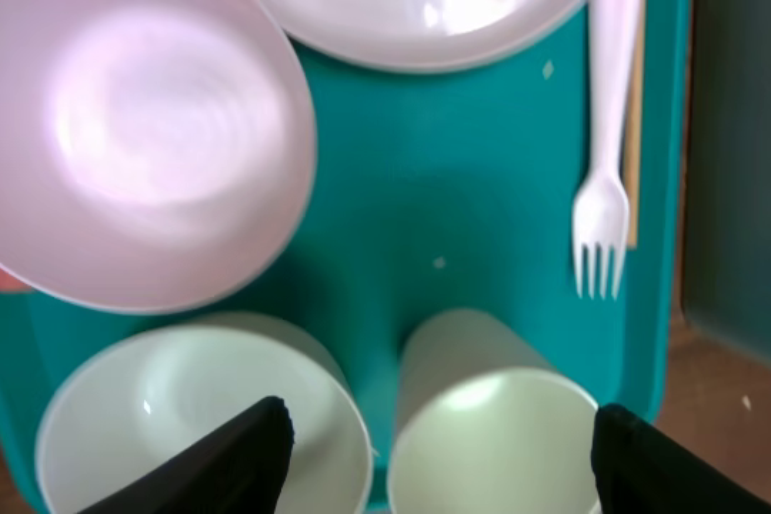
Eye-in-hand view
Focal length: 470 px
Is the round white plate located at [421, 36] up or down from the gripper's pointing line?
The gripper should go up.
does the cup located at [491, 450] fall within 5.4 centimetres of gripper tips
No.
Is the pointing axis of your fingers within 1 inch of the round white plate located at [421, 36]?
No.
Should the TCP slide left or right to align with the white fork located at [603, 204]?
Confirmed: right.
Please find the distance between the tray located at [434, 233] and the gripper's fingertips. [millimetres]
About 126 millimetres from the tray located at [434, 233].
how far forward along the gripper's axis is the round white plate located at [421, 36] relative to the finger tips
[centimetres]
Looks like 13.6 centimetres.
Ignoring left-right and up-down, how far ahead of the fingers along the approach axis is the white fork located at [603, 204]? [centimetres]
Roughly 13.1 centimetres.
